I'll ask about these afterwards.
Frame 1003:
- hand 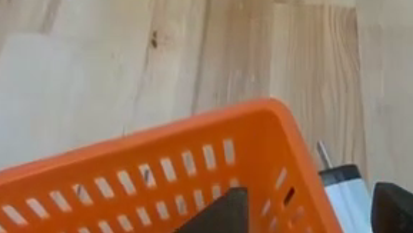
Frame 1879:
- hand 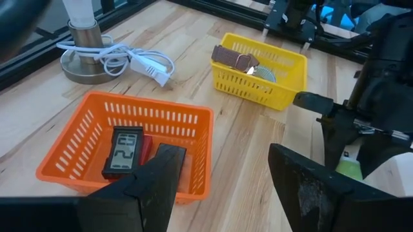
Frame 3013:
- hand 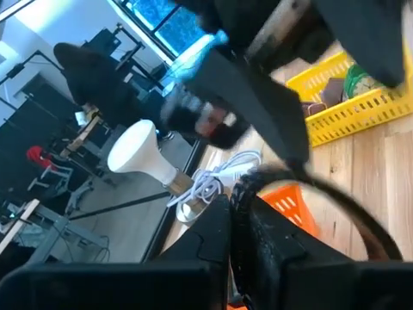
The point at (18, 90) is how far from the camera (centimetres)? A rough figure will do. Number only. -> 371
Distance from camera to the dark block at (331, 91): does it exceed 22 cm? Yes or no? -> Yes.
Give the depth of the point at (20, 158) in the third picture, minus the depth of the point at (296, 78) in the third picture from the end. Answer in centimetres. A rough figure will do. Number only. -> 344
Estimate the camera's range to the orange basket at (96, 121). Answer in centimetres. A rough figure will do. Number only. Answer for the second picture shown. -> 26
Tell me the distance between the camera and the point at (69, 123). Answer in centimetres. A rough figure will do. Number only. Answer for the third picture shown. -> 392
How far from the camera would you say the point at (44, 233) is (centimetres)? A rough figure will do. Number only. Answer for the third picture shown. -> 266
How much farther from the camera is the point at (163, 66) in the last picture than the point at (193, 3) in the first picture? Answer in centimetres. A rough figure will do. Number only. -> 464
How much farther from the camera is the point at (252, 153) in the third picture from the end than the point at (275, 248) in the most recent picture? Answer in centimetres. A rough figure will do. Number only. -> 9
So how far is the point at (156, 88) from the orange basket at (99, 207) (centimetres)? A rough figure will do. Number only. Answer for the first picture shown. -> 8
